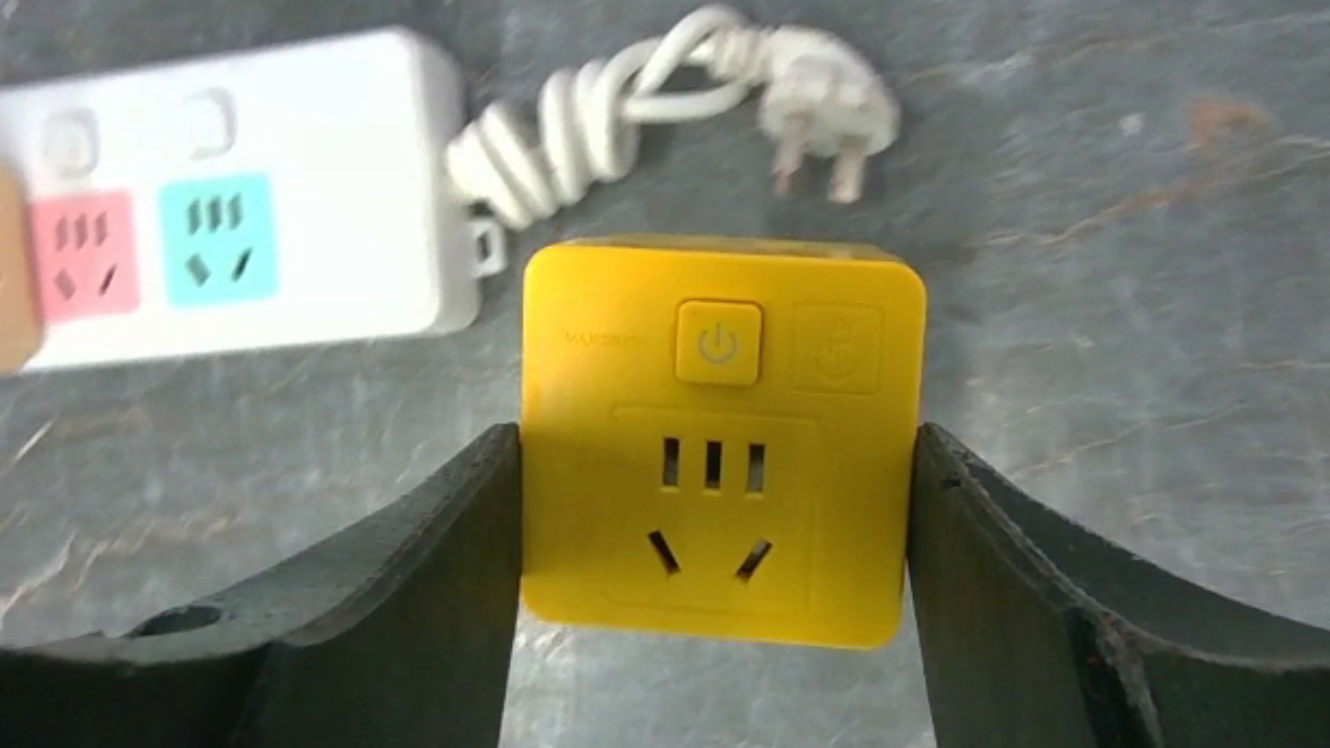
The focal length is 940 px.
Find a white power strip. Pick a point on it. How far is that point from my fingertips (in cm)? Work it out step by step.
Where the fingertips would meet: at (718, 443), depth ~ 15.0 cm
White power strip: at (251, 225), depth ~ 24.5 cm
Ahead = object depth - fingertip depth = 24.5 - 15.0 = 9.5 cm
Right of the fingertips ~ -12.4 cm
Down from the fingertips ~ -4.6 cm
Distance = sqrt(ahead**2 + right**2 + down**2) = sqrt(9.5**2 + (-12.4)**2 + (-4.6)**2) = 16.3 cm
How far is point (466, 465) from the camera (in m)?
0.123
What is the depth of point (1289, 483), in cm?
23.7
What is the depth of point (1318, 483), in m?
0.236
